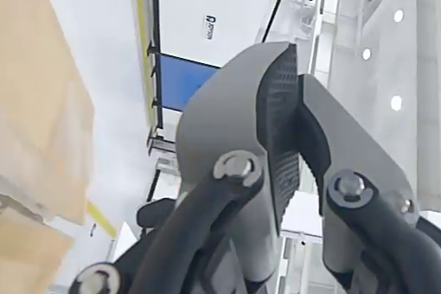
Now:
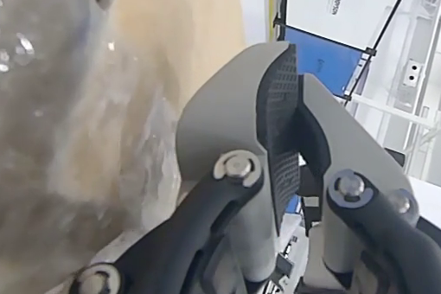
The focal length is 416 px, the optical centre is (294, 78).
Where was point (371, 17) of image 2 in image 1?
[247, 39]
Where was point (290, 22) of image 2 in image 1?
[164, 50]
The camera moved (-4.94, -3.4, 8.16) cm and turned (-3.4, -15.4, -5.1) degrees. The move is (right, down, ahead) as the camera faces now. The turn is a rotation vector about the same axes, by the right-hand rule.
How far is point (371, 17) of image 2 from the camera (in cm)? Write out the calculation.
In image 1: (247, 39)
Lens distortion: small
With the camera's turn undone = (247, 39) rotated by (3.4, 15.4, 5.1) degrees = (364, 14)
Disparity in x = 364 - 371 = -7 px, too small to triangulate
Depth ≈ 367.3 cm
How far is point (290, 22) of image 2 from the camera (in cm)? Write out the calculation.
In image 1: (164, 50)
Lens distortion: small
With the camera's turn undone = (164, 50) rotated by (3.4, 15.4, 5.1) degrees = (283, 21)
Disparity in x = 283 - 290 = -7 px, too small to triangulate
Depth ≈ 425.5 cm
